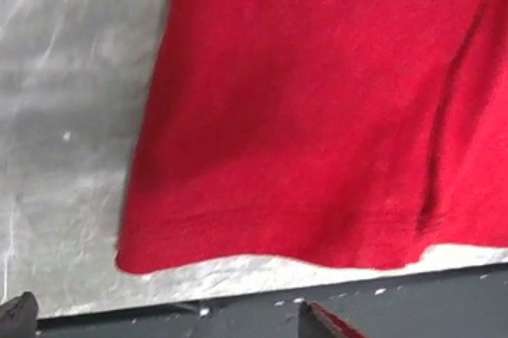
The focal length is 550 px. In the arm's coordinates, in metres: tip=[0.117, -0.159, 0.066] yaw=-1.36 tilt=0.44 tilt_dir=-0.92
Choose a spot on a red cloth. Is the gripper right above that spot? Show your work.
Red cloth: pixel (388, 82)
Where the gripper would land: (104, 193)
Offset right in the image: about 0.104 m
Offset up in the image: about 0.029 m
Image right, in the arm's axes = (cos(yaw), sin(yaw)) = (cos(-1.36), sin(-1.36)) = (0.209, -0.978)
Image up, in the arm's axes = (-sin(yaw), cos(yaw)) = (0.978, 0.209)
Move = offset right * image right + offset up * image up = 0.104 * (0.209, -0.978) + 0.029 * (0.978, 0.209) = (0.050, -0.096) m
Goal = tip + move = (0.117, -0.159) + (0.050, -0.096) = (0.167, -0.255) m
Length of the move = sqrt(0.050^2 + (-0.096)^2) = 0.108 m
Lined up (within 0.02 m)? 0.108 >= 0.02, so no
